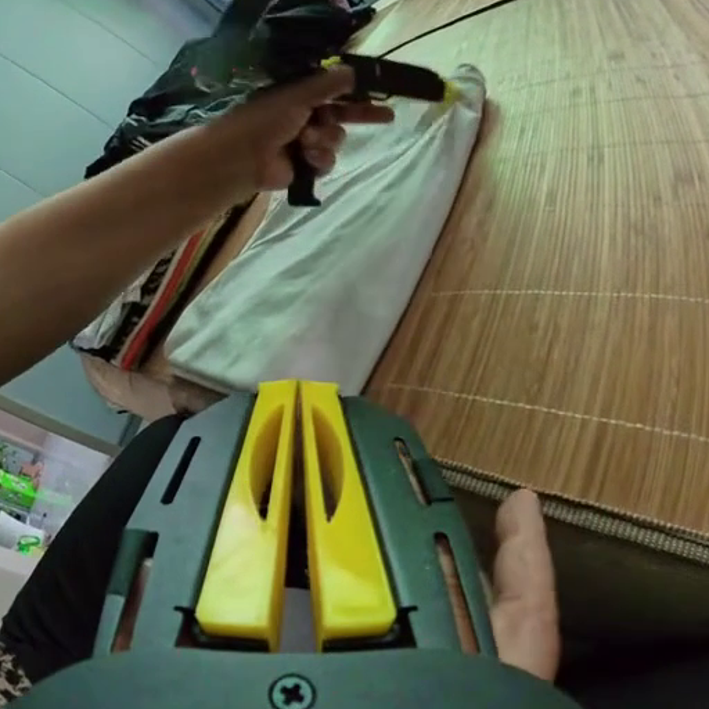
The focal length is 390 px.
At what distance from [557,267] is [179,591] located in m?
0.242

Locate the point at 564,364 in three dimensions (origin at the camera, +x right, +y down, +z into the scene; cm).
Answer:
(10.7, 0.3, 18.3)

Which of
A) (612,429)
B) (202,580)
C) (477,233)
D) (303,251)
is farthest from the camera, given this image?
(303,251)

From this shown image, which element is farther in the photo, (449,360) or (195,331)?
(195,331)

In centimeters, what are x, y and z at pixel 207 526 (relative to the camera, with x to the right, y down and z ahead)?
(-2.9, 3.4, 6.8)

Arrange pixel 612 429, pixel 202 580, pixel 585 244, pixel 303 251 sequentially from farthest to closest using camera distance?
1. pixel 303 251
2. pixel 585 244
3. pixel 612 429
4. pixel 202 580

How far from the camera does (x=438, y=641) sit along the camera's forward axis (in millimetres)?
53

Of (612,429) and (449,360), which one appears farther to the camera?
(449,360)

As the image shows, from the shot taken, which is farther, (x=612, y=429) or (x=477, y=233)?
(x=477, y=233)

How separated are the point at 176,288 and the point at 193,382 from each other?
0.890 feet

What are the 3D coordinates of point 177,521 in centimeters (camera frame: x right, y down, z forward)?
(-3.6, 3.4, 6.8)

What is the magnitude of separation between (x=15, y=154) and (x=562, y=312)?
2.498 metres

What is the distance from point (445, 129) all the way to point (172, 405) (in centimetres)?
47.6

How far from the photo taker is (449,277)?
267 mm

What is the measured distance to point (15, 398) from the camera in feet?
5.009

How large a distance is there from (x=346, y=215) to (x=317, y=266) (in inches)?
2.73

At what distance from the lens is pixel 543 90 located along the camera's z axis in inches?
12.60

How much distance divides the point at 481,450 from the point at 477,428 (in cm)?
1.3

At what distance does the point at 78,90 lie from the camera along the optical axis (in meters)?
1.597

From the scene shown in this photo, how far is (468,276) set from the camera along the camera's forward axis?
25.6 centimetres

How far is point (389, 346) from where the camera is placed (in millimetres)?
268

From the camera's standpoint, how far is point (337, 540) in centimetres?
6.9

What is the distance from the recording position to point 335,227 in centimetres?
39.2
